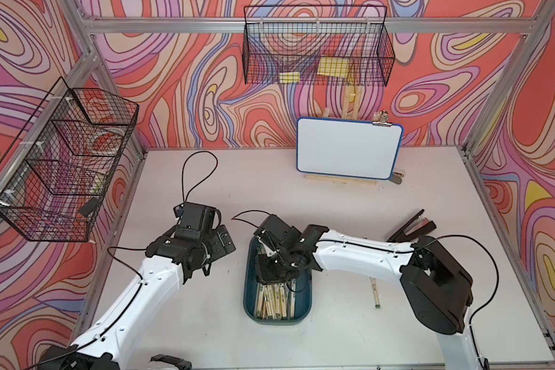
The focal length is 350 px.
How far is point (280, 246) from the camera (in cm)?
69.2
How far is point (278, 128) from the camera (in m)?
1.205
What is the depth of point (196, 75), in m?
1.051
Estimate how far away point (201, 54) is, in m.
1.003
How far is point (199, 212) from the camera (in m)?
0.652
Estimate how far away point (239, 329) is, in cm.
84.8
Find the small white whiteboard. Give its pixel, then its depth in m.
(355, 148), 0.999 m
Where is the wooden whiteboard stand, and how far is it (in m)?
(350, 103), 0.936 m
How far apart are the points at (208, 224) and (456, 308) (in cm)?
45.1
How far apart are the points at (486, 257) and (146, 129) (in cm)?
108.4
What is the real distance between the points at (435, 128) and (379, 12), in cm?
48.6
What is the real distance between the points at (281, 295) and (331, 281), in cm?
14.4
